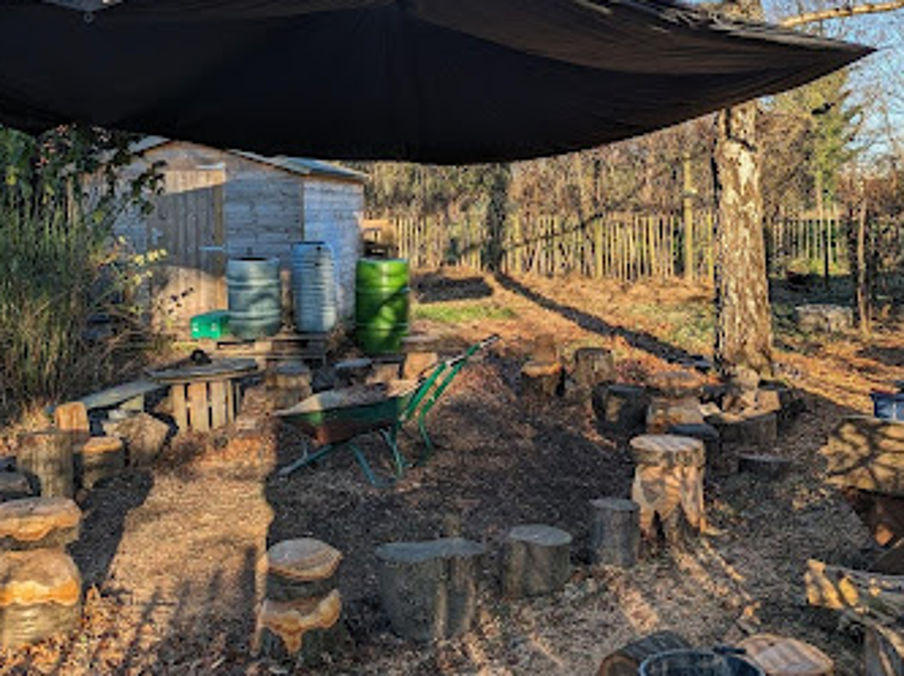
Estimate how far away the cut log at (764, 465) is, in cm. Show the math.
Opposite edges: (737, 460), (790, 471)
Real size ≈ 29.8 cm
Size in pixels = sqrt((790 - 737)^2 + (471 - 460)^2) = 54 px
Focal length ≈ 950 px
Distance = focal length * real size / size in pixels = 950 * 29.8 / 54 = 524.3 cm
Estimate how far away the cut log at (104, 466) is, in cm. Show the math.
Opposite edges: (91, 436), (91, 489)
Real size ≈ 29.5 cm
Size in pixels = 489 - 436 = 53 px
Distance = focal length * real size / size in pixels = 950 * 29.5 / 53 = 528.8 cm
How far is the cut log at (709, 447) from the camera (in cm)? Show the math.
Opposite edges: (671, 424), (715, 469)
Real size ≈ 35.6 cm
Size in pixels = sqrt((715 - 671)^2 + (469 - 424)^2) = 63 px
Distance = focal length * real size / size in pixels = 950 * 35.6 / 63 = 536.8 cm
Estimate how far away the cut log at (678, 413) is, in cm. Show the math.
Opposite edges: (646, 415), (704, 415)
Real size ≈ 34.7 cm
Size in pixels = 704 - 646 = 58 px
Distance = focal length * real size / size in pixels = 950 * 34.7 / 58 = 568.4 cm
